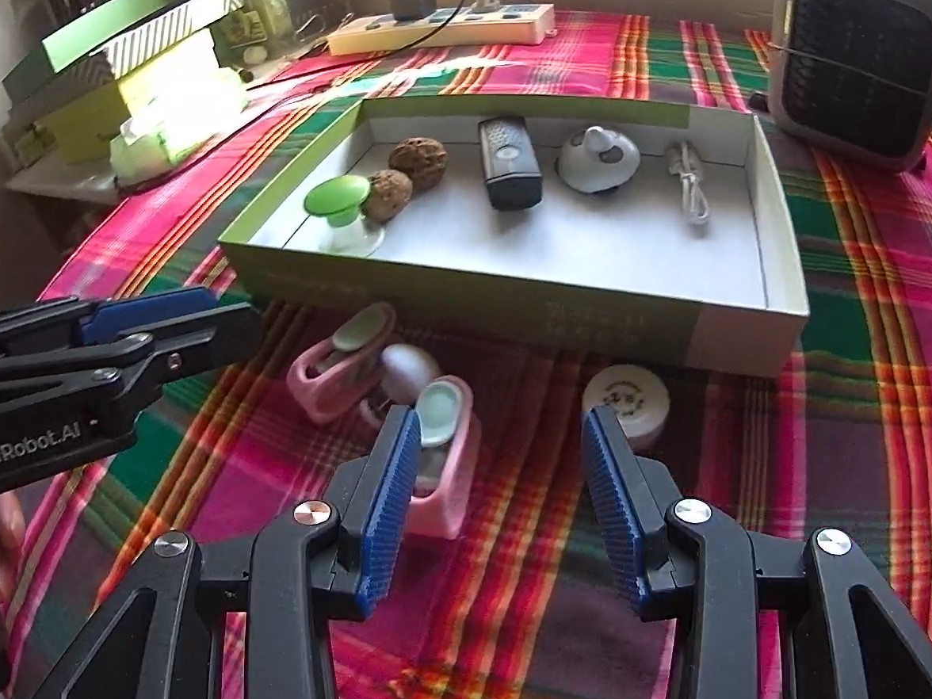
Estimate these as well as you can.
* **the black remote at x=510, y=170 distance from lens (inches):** 8.9
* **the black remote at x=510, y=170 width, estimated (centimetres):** 2.6
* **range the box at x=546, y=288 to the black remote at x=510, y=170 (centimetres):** 9.0
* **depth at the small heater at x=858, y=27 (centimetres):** 18.9
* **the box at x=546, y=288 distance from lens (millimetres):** 158
